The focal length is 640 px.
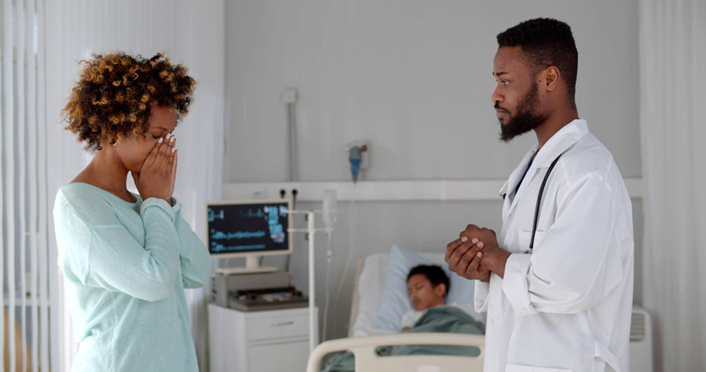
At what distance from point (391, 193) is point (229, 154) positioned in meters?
0.97

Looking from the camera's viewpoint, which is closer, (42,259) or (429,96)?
(42,259)

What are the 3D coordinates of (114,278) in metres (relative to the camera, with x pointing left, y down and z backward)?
(0.46, 0.18, -1.23)

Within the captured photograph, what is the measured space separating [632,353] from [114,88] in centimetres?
259

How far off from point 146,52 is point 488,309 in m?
1.98

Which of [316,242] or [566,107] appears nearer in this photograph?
[566,107]

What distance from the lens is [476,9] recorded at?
3594 mm

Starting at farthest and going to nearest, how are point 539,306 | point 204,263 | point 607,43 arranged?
point 607,43 > point 204,263 > point 539,306

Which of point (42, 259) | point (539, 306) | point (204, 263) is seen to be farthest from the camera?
point (42, 259)

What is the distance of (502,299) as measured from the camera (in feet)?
4.29

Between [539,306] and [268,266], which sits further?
[268,266]

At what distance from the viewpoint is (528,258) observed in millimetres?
1201

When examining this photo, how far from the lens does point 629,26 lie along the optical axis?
3.49 metres

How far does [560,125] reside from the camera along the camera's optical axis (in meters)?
1.34

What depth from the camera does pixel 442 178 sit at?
3604 mm

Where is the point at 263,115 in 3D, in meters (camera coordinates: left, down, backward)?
(0.52, -0.41, -3.71)

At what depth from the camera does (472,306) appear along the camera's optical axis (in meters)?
3.03

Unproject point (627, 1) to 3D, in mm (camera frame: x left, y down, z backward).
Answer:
(-1501, -1010, -3496)

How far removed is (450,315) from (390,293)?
38cm

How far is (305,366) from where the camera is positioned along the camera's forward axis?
3059 millimetres

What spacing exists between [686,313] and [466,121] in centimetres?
146

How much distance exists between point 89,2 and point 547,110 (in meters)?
1.73

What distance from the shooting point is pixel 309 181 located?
12.1 feet
